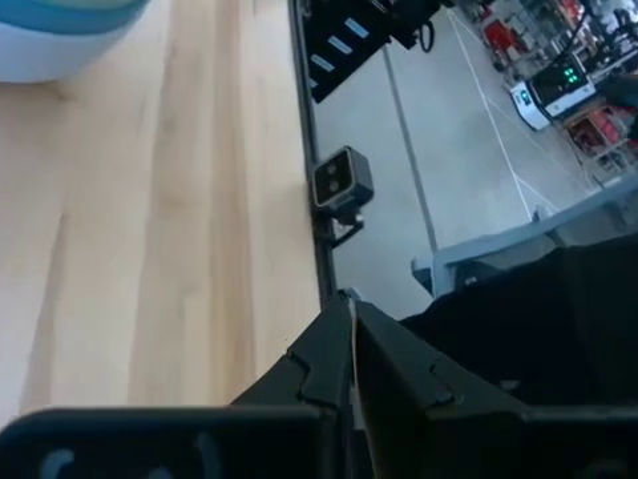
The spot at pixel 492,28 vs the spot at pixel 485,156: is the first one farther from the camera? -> Yes.
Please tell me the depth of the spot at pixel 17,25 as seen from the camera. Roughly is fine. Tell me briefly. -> Roughly 0.2 m from the viewpoint.
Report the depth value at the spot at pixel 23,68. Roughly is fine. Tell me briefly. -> Around 0.2 m.
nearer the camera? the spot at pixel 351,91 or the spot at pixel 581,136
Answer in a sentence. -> The spot at pixel 351,91 is nearer the lens.
